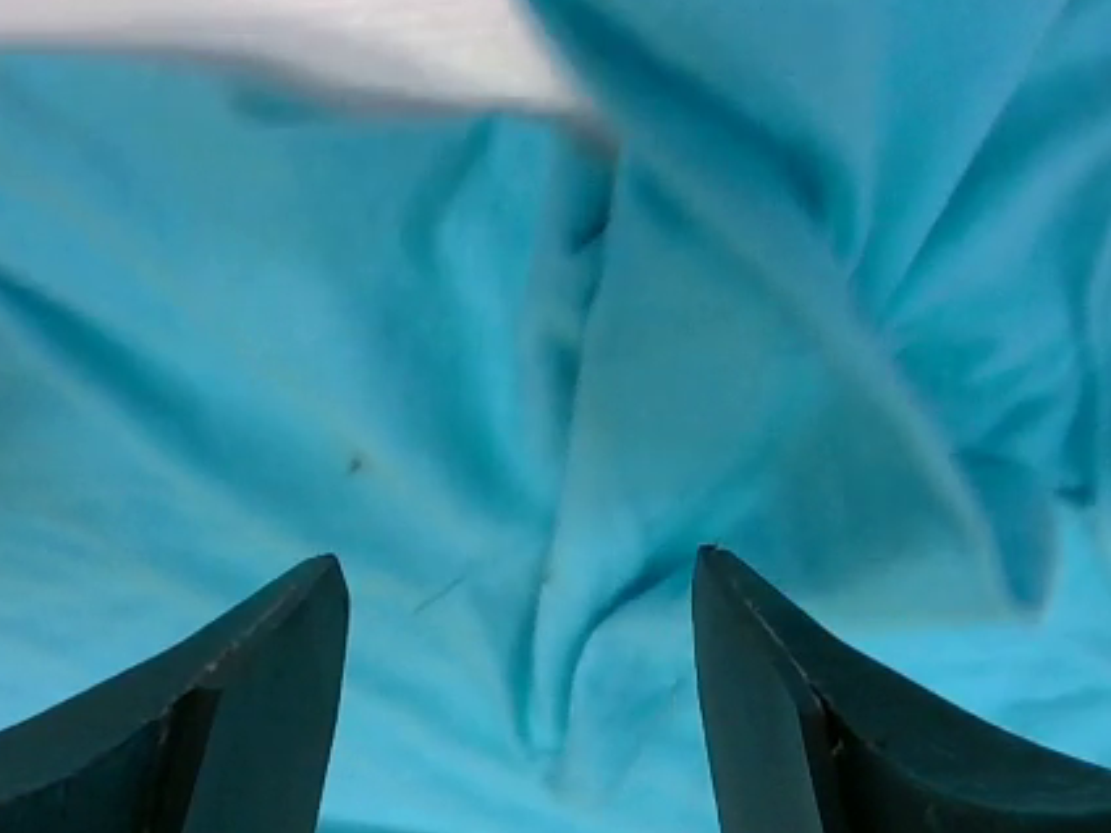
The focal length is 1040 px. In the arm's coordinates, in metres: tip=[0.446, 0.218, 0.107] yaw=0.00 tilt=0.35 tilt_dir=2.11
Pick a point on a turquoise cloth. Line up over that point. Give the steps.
Turquoise cloth: pixel (897, 313)
Spot straight below the gripper: (590, 360)
Error right in the picture ≈ 0.057 m
Error up in the picture ≈ 0.012 m
Picture right, in the arm's axes = (cos(yaw), sin(yaw)) = (cos(0.00), sin(0.00)) = (1.000, 0.000)
Picture up, in the arm's axes = (-sin(yaw), cos(yaw)) = (0.000, 1.000)
Move = error right × picture right + error up × picture up = 0.057 × (1.000, 0.000) + 0.012 × (0.000, 1.000) = (0.057, 0.012) m
Goal = tip + move = (0.446, 0.218) + (0.057, 0.012) = (0.503, 0.230) m
Distance to move = √(0.057² + 0.012²) = 0.058 m
Lined up to begin with (within 0.02 m)? 0.058 ≥ 0.02, so no
